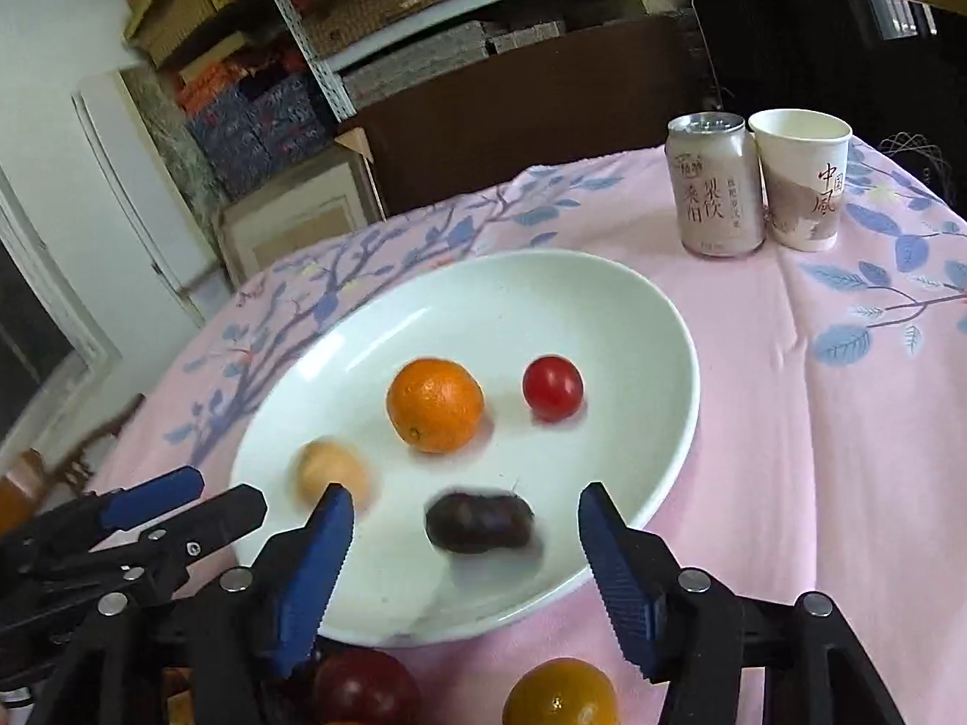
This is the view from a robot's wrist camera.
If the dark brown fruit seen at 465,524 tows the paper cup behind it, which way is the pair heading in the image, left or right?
left
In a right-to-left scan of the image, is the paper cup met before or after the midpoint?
before
